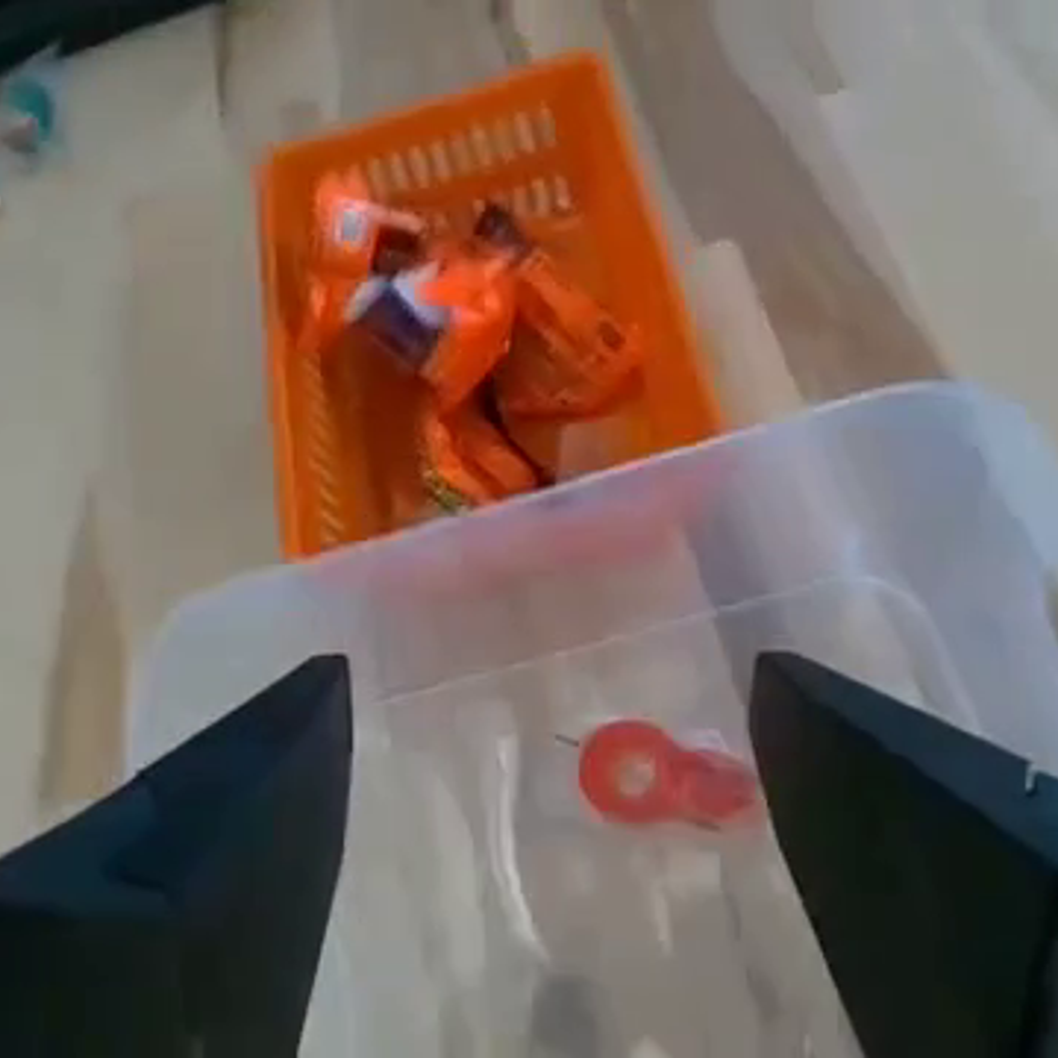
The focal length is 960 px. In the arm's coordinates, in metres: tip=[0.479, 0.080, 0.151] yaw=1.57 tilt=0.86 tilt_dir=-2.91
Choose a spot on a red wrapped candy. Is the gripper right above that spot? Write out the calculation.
Red wrapped candy: pixel (662, 777)
Where the gripper would land: (681, 869)
Gap right in the picture ≈ -0.002 m
Gap up in the picture ≈ 0.022 m
Picture right, in the arm's axes = (cos(yaw), sin(yaw)) = (cos(1.57), sin(1.57)) = (0.001, 1.000)
Picture up, in the arm's axes = (-sin(yaw), cos(yaw)) = (-1.000, 0.001)
Move = gap right × picture right + gap up × picture up = -0.002 × (0.001, 1.000) + 0.022 × (-1.000, 0.001) = (-0.022, -0.002) m
Goal = tip + move = (0.479, 0.080) + (-0.022, -0.002) = (0.457, 0.078) m
Length of the move = √((-0.022)² + (-0.002)²) = 0.022 m
Lined up (within 0.02 m)? 0.022 ≥ 0.02, so no
